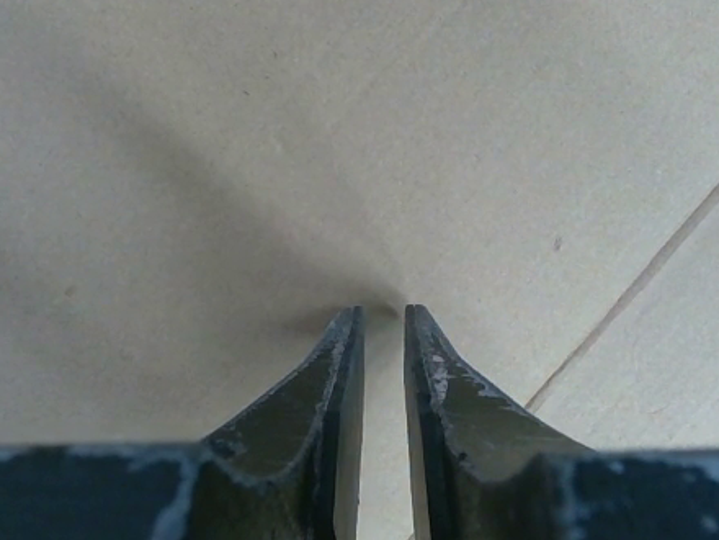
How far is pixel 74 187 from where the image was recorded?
13.1 centimetres

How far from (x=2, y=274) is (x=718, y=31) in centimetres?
17.2

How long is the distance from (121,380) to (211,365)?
0.065ft

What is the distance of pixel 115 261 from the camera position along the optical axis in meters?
0.138

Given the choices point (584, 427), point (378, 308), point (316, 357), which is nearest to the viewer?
point (316, 357)

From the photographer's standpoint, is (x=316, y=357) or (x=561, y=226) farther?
(x=561, y=226)

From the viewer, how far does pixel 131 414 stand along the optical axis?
14.9 cm

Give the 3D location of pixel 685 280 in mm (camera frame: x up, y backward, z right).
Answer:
(-3, -169, 89)

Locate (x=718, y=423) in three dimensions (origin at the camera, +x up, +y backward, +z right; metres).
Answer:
(-0.046, -0.187, 0.107)

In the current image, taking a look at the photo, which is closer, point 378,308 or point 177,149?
point 177,149

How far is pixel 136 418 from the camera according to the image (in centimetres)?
15.0

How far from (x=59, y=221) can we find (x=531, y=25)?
0.110 metres

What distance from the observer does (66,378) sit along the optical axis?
14.3 cm

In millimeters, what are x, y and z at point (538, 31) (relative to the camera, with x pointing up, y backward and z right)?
(54, -140, 41)

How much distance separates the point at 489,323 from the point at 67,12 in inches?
4.56

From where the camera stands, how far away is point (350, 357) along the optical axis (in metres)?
0.115

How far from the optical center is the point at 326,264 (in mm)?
147

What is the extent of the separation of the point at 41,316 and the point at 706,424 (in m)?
0.181

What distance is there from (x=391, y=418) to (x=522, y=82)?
0.289 ft

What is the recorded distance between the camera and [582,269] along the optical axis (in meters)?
0.162

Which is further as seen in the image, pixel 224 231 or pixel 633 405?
pixel 633 405

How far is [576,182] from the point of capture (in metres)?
0.154

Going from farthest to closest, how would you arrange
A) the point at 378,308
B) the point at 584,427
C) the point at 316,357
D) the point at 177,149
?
the point at 584,427, the point at 378,308, the point at 177,149, the point at 316,357
